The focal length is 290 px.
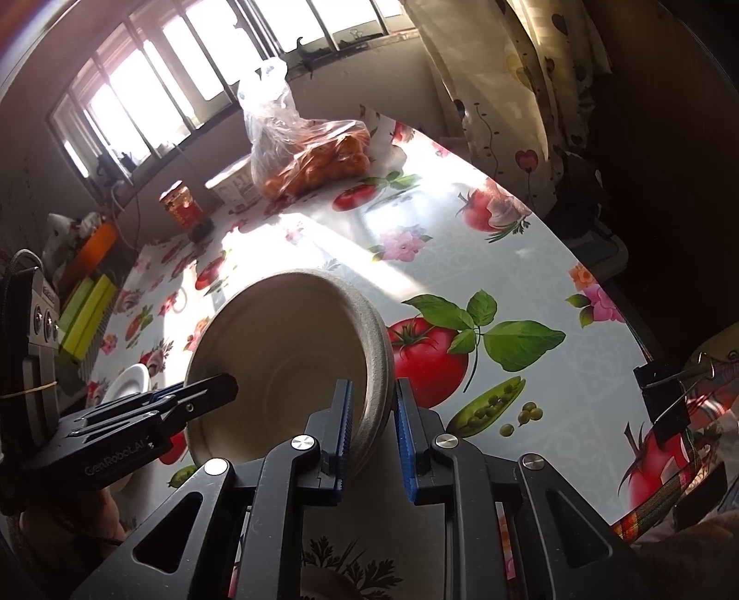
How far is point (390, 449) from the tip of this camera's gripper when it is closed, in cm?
4.7

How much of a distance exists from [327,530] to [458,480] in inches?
4.59

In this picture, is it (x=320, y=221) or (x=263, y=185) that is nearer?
(x=320, y=221)

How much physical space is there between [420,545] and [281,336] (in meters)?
0.152

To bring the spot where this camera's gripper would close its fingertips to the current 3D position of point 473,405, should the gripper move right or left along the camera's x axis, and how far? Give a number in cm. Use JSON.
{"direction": "right", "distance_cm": 5.8}

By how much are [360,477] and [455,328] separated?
0.367ft

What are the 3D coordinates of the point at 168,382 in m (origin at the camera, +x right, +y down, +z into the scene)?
(-0.238, 0.082, 0.269)

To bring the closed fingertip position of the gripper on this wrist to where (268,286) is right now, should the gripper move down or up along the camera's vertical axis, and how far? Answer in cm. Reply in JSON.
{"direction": "up", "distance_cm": 5.3}

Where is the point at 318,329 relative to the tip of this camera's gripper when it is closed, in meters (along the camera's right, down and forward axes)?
(-0.032, -0.027, 0.042)

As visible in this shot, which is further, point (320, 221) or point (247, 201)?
point (247, 201)

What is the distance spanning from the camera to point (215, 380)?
15.0cm

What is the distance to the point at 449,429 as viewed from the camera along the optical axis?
0.474 feet

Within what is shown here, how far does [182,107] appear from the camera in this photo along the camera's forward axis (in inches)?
18.93

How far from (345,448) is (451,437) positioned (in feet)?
0.108

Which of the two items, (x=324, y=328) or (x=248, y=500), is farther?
(x=324, y=328)

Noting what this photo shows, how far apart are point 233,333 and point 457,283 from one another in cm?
16.2

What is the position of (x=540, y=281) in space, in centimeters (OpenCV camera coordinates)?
(12.3, -2.3, 17.5)

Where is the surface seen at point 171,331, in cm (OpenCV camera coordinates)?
(-28.4, 2.6, 33.7)

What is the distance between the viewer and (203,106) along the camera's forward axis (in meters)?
0.540

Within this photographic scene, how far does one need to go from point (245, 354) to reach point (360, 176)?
32.7cm

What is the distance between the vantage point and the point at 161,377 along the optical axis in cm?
28.1

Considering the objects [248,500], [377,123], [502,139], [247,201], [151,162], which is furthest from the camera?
[151,162]

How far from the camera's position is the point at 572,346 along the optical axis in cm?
14.0

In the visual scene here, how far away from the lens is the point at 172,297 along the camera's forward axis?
0.408 meters

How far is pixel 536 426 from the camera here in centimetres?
12.4

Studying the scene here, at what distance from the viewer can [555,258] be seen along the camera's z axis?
0.176 meters

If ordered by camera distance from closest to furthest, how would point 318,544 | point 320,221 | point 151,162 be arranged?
point 318,544 < point 320,221 < point 151,162
